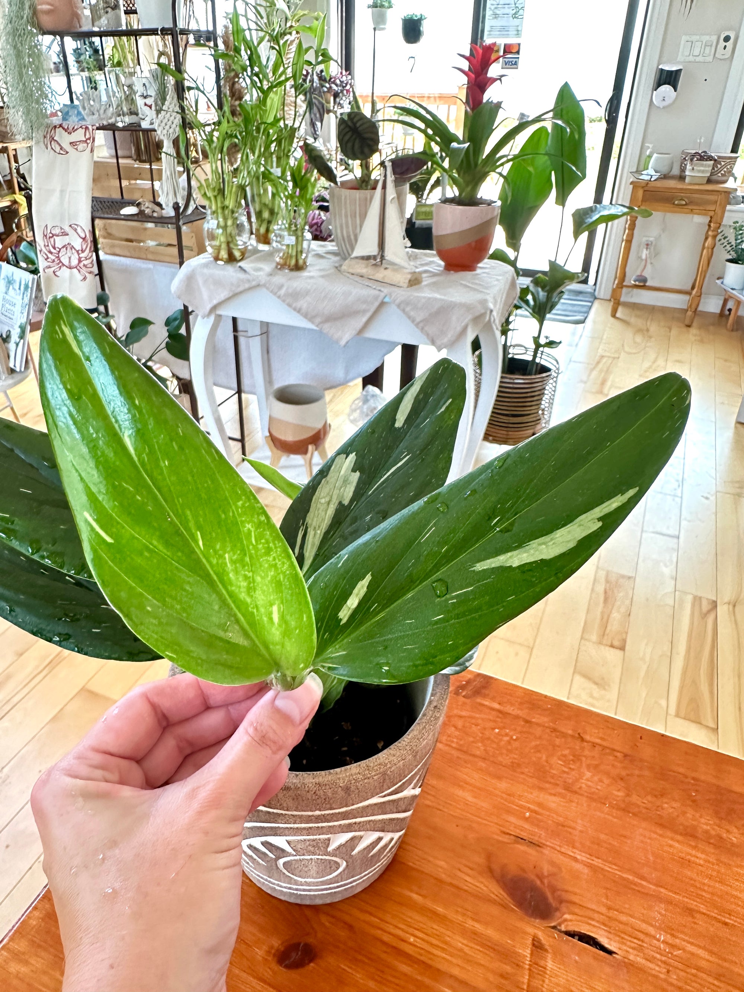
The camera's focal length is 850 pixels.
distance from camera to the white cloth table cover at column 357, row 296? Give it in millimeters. 1969 millimeters.
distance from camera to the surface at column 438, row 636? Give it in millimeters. 765 millimeters.
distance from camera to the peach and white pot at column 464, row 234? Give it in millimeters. 1990 millimeters.
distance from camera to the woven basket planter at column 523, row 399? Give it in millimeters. 2541 millimeters.
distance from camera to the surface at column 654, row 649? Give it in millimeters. 1896 millimeters.
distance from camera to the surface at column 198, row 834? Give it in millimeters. 778 millimeters.
